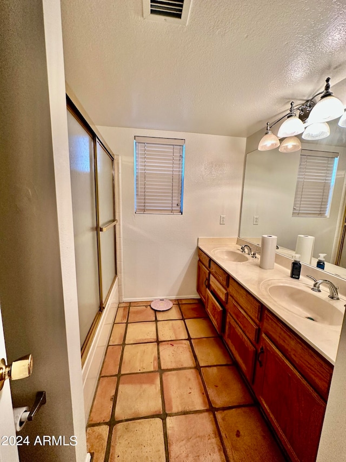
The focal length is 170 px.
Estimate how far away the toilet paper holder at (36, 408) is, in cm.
58.9
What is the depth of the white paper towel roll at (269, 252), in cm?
148.5
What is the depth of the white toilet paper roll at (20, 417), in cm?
52.8
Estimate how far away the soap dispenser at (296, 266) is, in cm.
129.5
